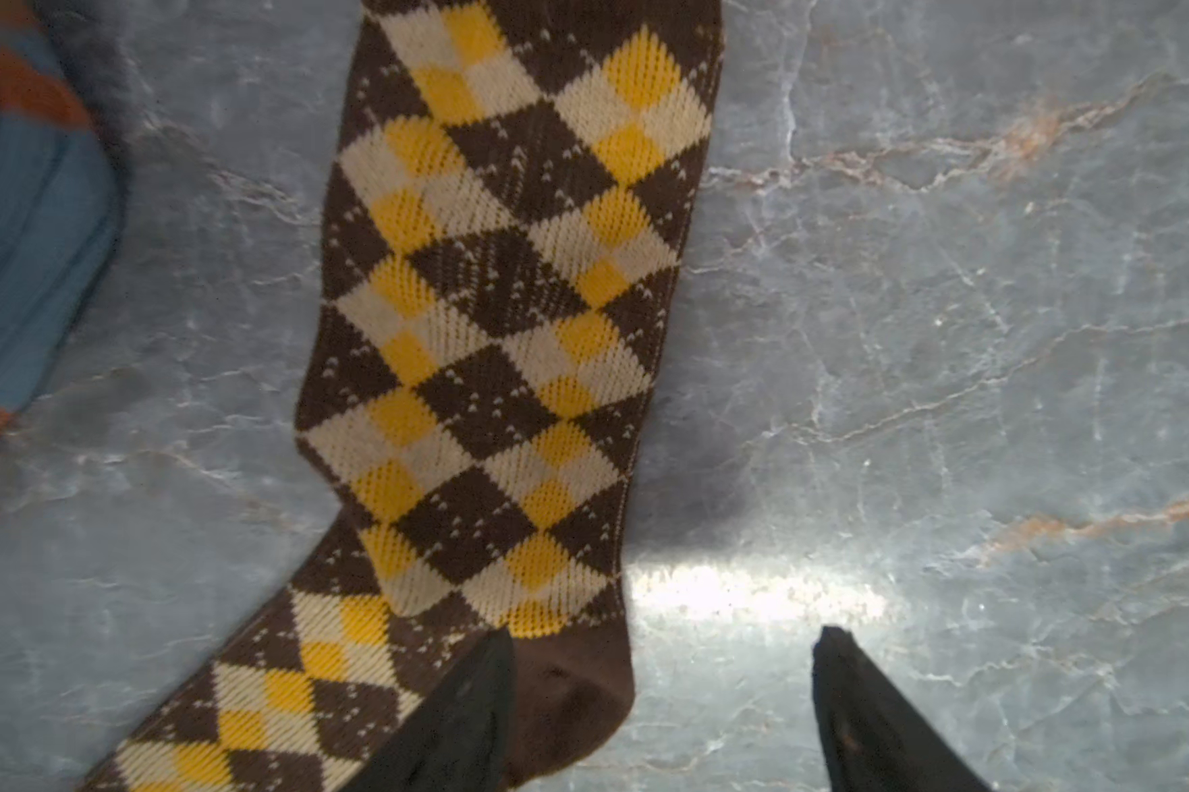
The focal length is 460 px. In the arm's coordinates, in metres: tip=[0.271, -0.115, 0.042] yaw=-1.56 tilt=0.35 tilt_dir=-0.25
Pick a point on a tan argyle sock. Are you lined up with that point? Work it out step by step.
Tan argyle sock: pixel (528, 119)
Going straight down, the gripper lands at: (643, 577)
Error right in the image ≈ -0.025 m
Error up in the image ≈ 0.105 m
Image right, in the arm's axes = (cos(yaw), sin(yaw)) = (cos(-1.56), sin(-1.56)) = (0.011, -1.000)
Image up, in the arm's axes = (-sin(yaw), cos(yaw)) = (1.000, 0.011)
Move = error right × image right + error up × image up = -0.025 × (0.011, -1.000) + 0.105 × (1.000, 0.011) = (0.105, 0.026) m
Goal = tip + move = (0.271, -0.115) + (0.105, 0.026) = (0.376, -0.089) m
Distance to move = √(0.105² + 0.026²) = 0.108 m
Lined up (within 0.02 m)? 0.108 ≥ 0.02, so no
